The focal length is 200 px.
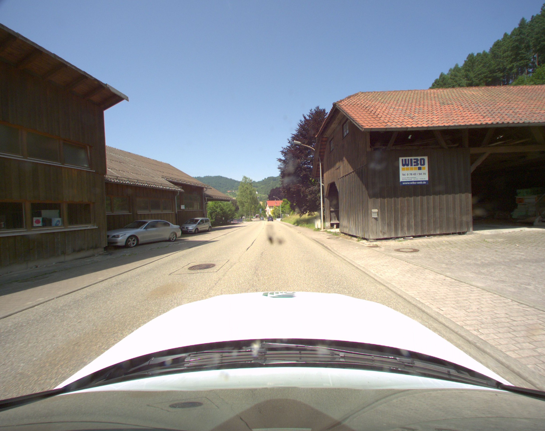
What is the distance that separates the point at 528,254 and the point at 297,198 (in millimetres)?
19038

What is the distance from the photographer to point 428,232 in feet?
30.7

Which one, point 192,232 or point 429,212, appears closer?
point 429,212

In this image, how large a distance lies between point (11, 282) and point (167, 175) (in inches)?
661

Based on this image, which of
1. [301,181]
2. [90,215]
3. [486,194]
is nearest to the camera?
[90,215]

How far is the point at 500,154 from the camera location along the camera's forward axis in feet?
33.7

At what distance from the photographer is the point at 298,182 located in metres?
25.2

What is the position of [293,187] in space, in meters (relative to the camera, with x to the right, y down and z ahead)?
(1.98, -2.96, 23.21)

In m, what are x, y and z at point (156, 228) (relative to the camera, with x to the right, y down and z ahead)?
(-7.18, 0.82, 12.24)

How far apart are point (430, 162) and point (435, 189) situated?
1.23 meters

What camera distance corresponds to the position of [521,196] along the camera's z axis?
44.3 feet

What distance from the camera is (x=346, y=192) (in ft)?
39.7

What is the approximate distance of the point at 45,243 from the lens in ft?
23.7

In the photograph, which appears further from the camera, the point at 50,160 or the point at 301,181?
the point at 301,181

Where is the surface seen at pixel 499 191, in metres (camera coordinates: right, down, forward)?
(18.57, -1.86, 16.96)

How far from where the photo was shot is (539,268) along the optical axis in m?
4.58

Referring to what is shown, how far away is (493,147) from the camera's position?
932cm

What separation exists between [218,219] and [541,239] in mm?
47722

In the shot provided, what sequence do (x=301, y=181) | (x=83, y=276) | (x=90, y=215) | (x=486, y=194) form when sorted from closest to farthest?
(x=83, y=276) < (x=90, y=215) < (x=486, y=194) < (x=301, y=181)

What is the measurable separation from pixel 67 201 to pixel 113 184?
4.84 m

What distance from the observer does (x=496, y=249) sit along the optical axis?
21.6ft

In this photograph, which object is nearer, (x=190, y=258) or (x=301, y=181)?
(x=190, y=258)

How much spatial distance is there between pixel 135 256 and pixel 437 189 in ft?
44.5
